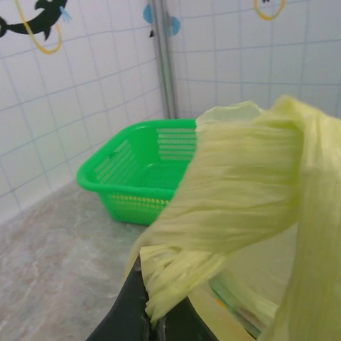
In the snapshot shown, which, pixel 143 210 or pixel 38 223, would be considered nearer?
pixel 143 210

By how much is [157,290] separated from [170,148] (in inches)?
21.65

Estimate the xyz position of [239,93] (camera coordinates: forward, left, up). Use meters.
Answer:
(0.749, -0.181, 0.203)

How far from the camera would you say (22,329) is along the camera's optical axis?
321 millimetres

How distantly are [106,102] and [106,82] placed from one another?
0.165ft

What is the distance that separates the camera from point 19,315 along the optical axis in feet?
1.107

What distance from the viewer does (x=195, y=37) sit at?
74.6 cm

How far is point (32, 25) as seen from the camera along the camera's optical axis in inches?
20.29

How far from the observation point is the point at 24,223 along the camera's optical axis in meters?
0.506

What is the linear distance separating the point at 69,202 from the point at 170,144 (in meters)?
0.245

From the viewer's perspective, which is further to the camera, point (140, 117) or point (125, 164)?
point (140, 117)

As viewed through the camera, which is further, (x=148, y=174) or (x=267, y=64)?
(x=267, y=64)

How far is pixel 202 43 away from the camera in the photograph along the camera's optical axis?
74.4 centimetres

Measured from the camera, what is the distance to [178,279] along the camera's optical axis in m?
0.074

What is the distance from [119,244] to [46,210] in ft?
0.644

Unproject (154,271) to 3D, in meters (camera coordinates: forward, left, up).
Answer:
(0.077, 0.004, -0.028)

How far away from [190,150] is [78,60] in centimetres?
32.3

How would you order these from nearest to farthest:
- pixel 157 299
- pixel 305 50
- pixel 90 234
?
pixel 157 299, pixel 90 234, pixel 305 50

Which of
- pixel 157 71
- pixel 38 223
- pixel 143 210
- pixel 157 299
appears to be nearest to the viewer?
pixel 157 299

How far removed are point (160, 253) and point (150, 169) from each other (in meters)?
0.527

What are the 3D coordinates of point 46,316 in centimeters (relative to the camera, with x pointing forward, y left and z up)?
(33.4, 15.5, -18.3)

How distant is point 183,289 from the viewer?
0.227ft

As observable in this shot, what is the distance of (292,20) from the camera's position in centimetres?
60.6
